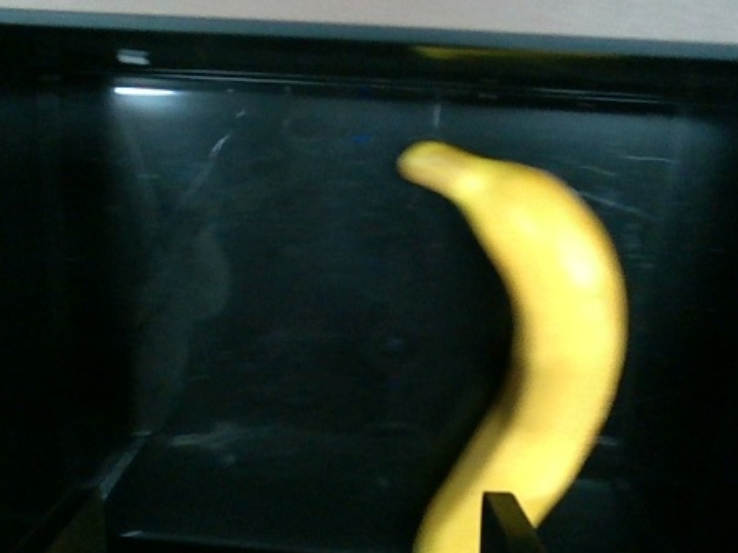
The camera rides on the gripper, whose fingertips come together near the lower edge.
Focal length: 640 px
distance gripper fingertips→the banana at (x=552, y=253)?
13.0 centimeters.
